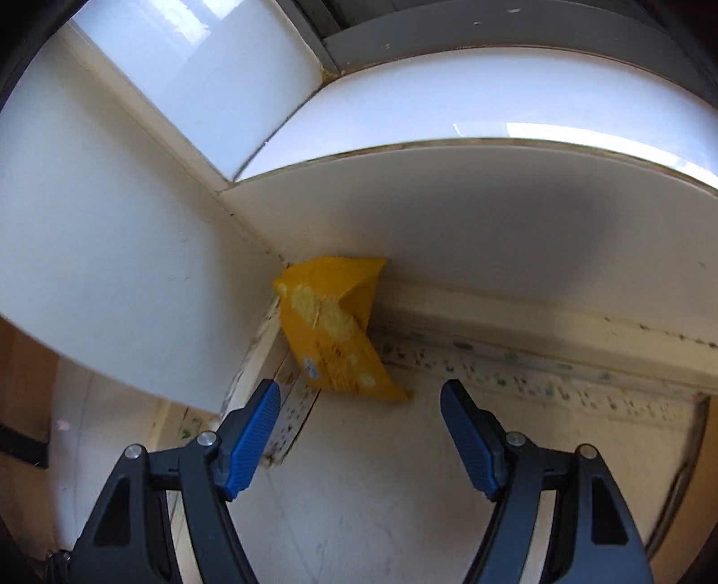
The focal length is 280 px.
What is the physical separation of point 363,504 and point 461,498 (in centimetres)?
4.3

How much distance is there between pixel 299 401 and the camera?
0.437ft

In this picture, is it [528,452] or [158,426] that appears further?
[158,426]

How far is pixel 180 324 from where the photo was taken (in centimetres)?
10.0

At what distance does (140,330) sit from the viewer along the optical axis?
85mm

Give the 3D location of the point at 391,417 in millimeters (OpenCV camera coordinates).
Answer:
(14, 55, 111)

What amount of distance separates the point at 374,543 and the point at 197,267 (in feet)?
0.465

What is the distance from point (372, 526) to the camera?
3.42 inches

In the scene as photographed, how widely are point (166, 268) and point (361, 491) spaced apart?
0.411 ft

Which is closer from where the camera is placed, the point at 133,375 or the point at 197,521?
the point at 197,521

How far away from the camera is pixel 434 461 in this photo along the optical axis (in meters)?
0.094

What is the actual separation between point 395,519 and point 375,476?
22 mm

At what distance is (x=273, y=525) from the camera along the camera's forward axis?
0.336 feet

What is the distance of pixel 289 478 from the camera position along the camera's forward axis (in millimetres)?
114

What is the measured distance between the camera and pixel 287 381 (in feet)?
0.446

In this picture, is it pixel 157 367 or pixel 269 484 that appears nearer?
pixel 157 367

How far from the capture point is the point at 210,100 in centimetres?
8.2

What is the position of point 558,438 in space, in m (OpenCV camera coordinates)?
(0.078, 0.055, 0.075)

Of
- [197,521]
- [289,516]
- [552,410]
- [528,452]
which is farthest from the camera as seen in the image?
[289,516]

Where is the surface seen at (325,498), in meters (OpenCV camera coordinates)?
(-0.016, 0.095, 0.102)

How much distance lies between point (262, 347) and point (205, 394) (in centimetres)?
3.8

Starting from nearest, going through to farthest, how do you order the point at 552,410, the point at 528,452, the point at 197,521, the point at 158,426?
the point at 197,521 → the point at 528,452 → the point at 552,410 → the point at 158,426

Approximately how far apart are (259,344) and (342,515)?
92mm
